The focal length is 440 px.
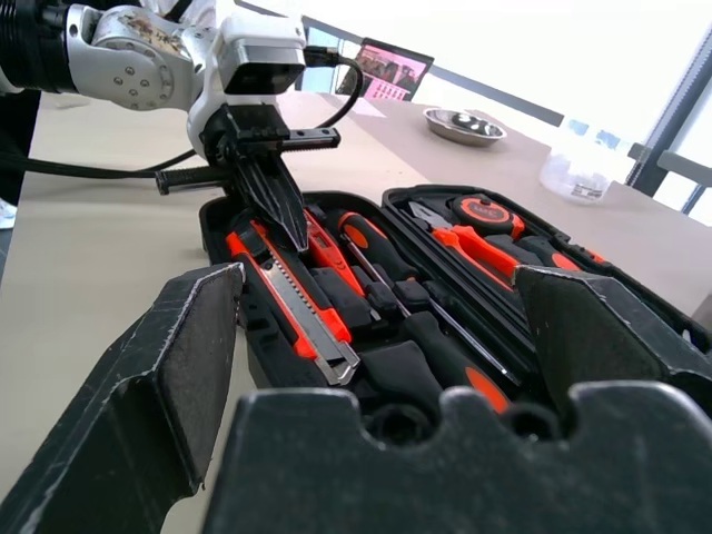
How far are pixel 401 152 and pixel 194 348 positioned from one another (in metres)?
0.55

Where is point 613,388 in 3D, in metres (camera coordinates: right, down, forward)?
(0.032, 0.015, 0.053)

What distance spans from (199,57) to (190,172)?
0.09m

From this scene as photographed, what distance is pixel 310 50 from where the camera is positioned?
25.6cm

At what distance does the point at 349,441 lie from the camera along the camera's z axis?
47 mm

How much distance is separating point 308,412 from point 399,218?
303 mm

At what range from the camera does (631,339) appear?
0.06 meters

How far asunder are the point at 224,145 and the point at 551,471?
0.864 ft

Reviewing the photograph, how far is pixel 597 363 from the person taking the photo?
0.07 m

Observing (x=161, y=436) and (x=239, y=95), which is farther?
(x=239, y=95)

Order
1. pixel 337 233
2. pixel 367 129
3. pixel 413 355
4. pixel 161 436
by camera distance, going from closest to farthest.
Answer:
1. pixel 161 436
2. pixel 413 355
3. pixel 337 233
4. pixel 367 129

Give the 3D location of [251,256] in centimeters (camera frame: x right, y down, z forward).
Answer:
(-6.0, -0.4, 26.4)

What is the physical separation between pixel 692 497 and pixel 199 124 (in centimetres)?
29.0

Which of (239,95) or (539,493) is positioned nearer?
(539,493)

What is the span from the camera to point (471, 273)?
28.8cm

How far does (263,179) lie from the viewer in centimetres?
27.4

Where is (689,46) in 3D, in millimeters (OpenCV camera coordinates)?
(610, -393, 789)

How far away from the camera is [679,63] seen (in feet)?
2.63

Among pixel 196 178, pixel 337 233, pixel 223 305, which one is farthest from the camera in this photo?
pixel 337 233

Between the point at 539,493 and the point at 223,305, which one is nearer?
the point at 539,493

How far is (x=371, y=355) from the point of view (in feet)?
0.72

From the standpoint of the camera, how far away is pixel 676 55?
803 millimetres

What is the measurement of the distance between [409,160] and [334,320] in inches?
15.43
